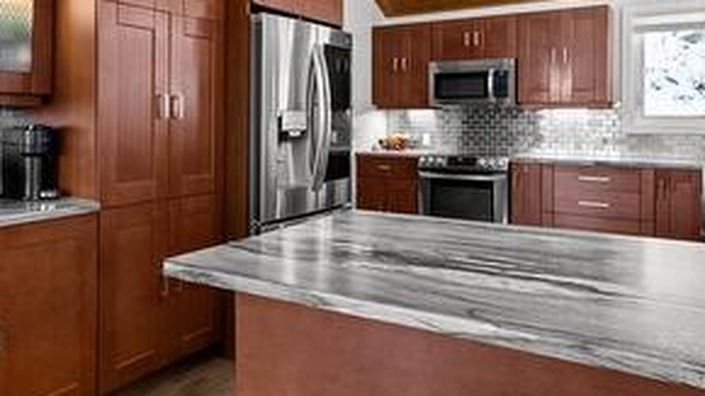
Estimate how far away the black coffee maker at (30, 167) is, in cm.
255.9
